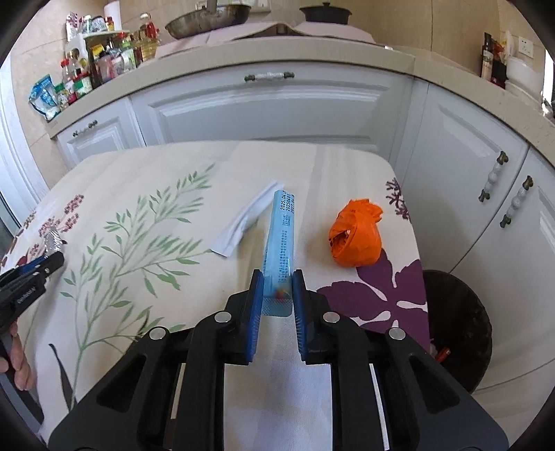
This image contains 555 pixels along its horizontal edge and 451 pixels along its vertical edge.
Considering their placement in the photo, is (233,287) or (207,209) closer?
(233,287)

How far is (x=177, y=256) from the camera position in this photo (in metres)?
0.174

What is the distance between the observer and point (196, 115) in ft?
1.613

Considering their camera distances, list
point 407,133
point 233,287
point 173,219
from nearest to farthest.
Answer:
point 233,287 < point 173,219 < point 407,133

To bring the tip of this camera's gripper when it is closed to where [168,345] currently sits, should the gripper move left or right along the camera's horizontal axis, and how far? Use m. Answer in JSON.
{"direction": "left", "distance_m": 0.040}

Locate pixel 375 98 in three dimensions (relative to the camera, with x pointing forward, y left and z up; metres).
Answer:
(0.482, -0.274, 0.351)

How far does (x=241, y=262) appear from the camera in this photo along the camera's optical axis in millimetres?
168

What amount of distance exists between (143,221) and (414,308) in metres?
0.275

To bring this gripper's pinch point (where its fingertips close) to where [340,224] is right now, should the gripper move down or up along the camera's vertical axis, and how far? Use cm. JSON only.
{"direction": "up", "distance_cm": 3.6}

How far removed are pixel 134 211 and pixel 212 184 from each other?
0.352 ft

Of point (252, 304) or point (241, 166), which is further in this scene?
point (241, 166)

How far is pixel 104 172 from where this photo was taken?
1.037 ft

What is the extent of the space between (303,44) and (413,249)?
1.596ft

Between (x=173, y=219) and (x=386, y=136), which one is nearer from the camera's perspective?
(x=173, y=219)

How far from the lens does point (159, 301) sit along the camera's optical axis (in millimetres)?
143

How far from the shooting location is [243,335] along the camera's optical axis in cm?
7.0

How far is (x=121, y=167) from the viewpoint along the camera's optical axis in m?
0.316

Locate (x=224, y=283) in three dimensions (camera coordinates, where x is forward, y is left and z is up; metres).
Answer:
(0.155, 0.041, -0.045)

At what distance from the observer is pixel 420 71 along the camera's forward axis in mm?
365

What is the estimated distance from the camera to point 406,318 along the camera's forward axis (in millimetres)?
124

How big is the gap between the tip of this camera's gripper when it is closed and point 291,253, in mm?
20

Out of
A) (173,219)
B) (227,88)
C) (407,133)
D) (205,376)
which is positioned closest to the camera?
(205,376)

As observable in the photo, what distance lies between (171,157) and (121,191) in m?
0.099

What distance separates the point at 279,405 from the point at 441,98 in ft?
2.105

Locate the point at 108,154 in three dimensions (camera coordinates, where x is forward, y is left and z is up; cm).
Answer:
(38.5, 42.1, 17.1)

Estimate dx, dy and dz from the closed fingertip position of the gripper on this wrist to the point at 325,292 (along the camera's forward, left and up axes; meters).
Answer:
(0.016, -0.033, -0.013)

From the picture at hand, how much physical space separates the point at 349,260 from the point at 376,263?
0.035 m
